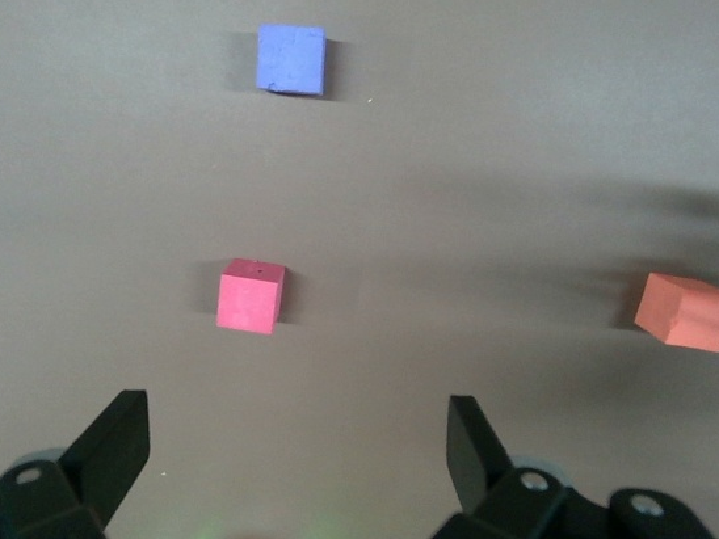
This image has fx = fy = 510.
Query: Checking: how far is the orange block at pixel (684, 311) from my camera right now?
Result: approx. 521mm
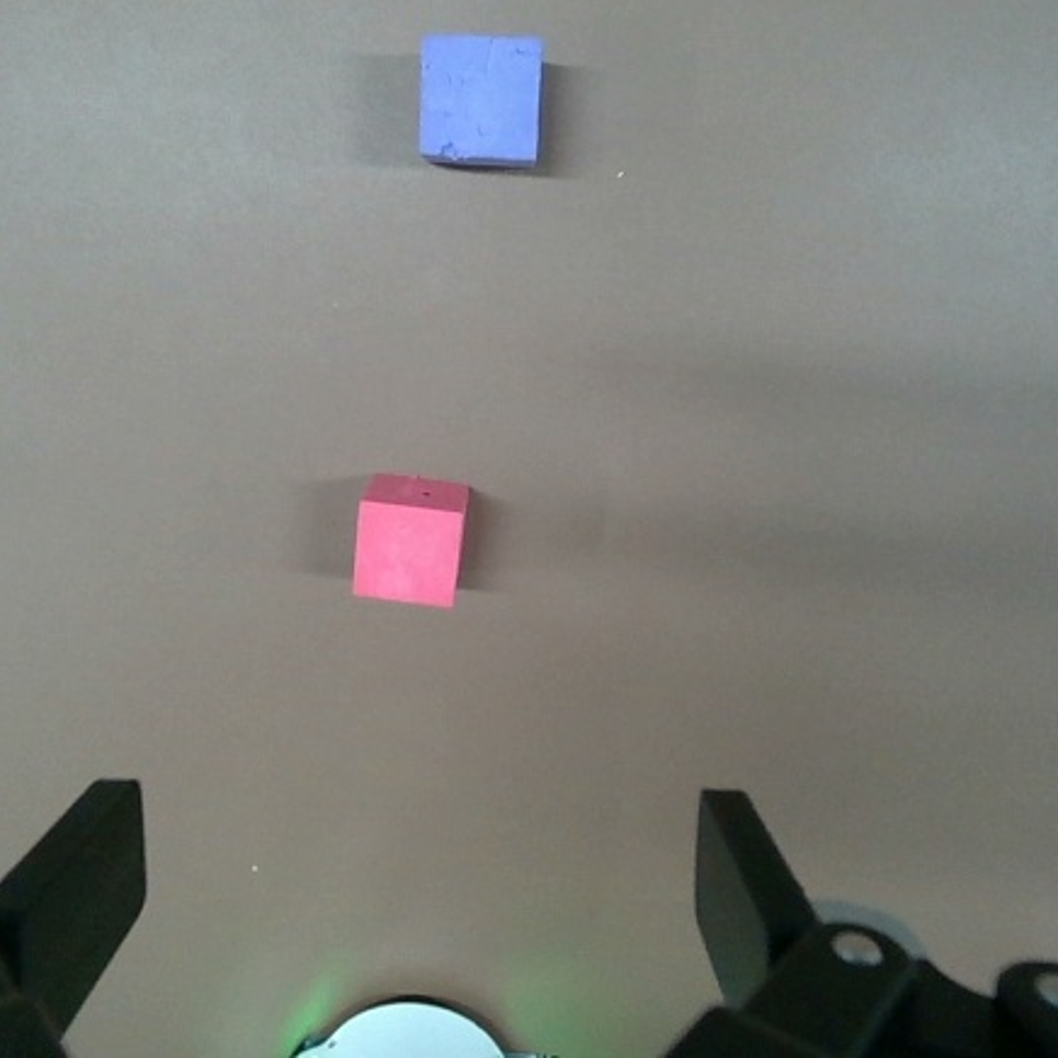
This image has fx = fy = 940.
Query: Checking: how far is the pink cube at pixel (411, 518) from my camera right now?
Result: approx. 540mm
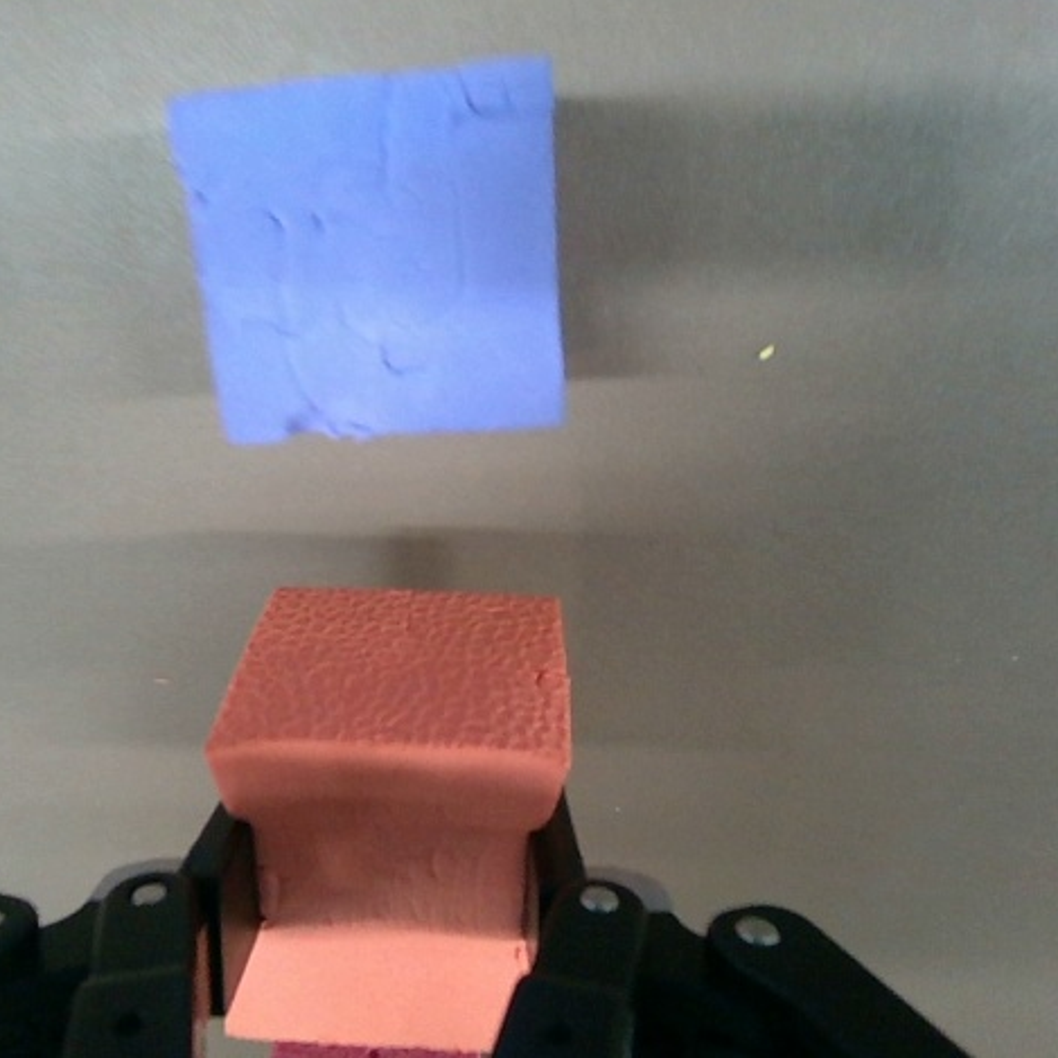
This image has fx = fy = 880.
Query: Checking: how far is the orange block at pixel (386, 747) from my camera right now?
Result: approx. 139mm
